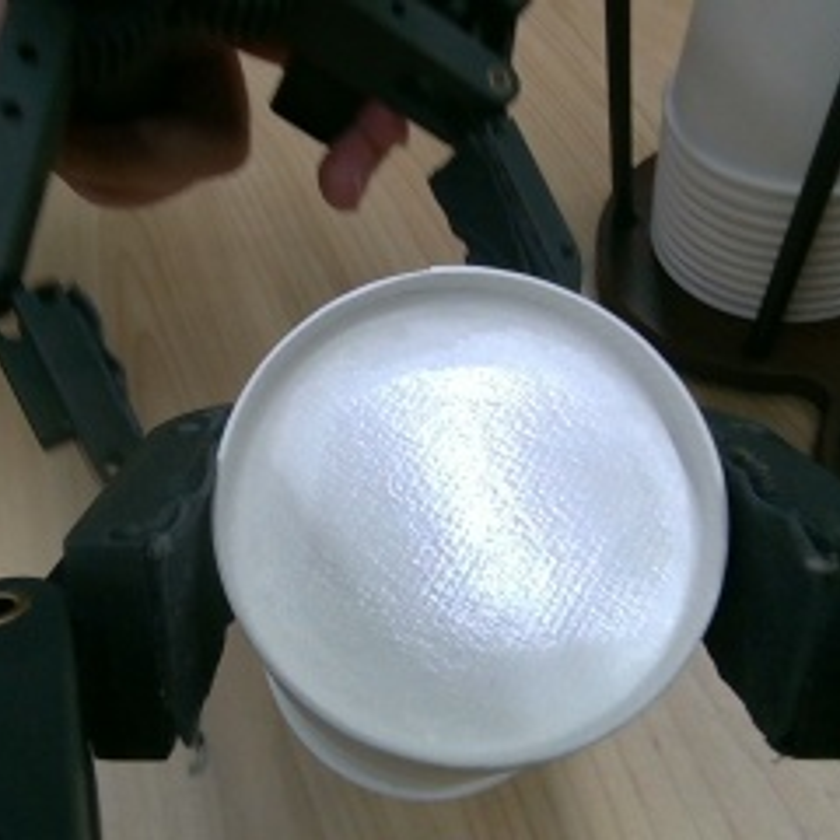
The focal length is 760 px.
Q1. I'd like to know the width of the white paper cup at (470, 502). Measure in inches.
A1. around 1.9 inches

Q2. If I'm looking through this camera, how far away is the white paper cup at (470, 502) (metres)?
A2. around 0.073 metres

